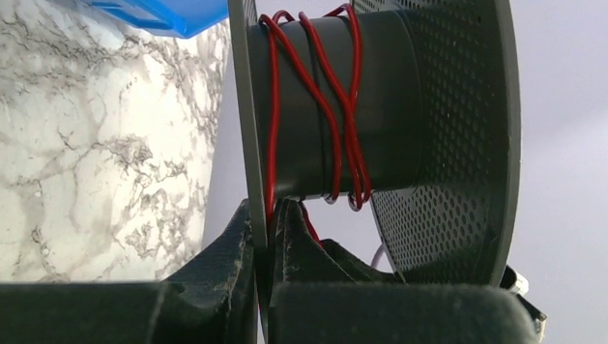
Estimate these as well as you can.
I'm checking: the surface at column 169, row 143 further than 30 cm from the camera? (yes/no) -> Yes
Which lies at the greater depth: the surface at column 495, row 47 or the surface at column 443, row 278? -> surface at column 443, row 278
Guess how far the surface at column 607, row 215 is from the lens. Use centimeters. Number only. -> 74.5
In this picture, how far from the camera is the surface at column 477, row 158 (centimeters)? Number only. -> 12.5
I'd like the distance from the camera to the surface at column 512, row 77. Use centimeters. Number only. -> 11.0
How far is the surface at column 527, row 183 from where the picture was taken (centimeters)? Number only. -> 75.4
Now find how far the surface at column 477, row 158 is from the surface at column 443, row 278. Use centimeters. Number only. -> 4.7
